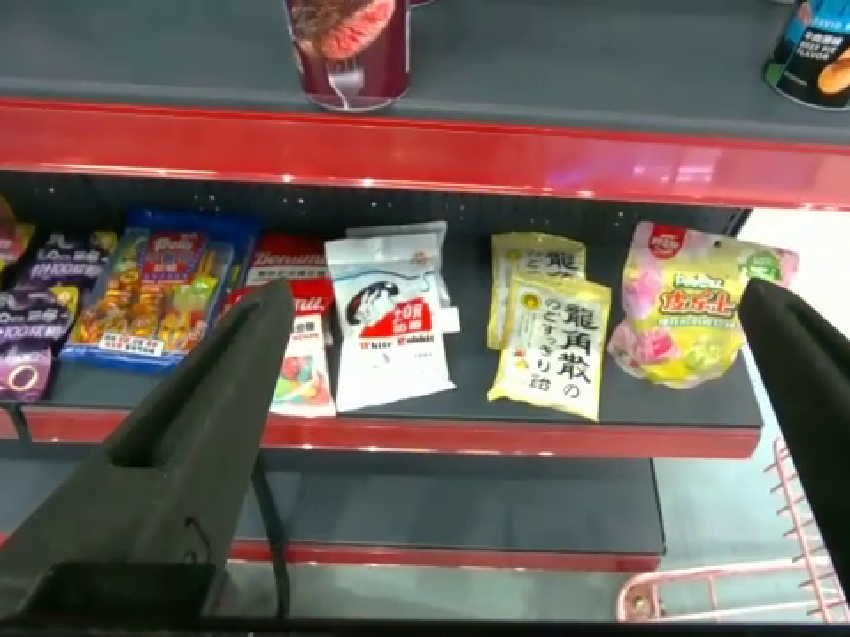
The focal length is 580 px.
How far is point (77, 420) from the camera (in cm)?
68.0
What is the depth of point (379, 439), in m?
0.69
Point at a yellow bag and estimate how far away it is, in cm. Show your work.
Pixel: (551, 356)
Endpoints: (505, 333), (602, 353)
Size in the image = sqrt((602 - 505)^2 + (353 - 333)^2) = 99 px
True size: about 12.3 cm
Distance from the camera = focal length * true size / size in the image = 580 * 12.3 / 99 = 72.1 cm
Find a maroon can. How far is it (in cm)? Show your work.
Pixel: (347, 32)
Endpoints: (296, 55), (408, 55)
Size in the image = 408 - 296 = 112 px
True size: about 5.9 cm
Distance from the camera = focal length * true size / size in the image = 580 * 5.9 / 112 = 30.6 cm
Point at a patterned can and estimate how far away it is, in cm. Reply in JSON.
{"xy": [843, 34], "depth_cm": 32.2}
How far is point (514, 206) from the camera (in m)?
0.81
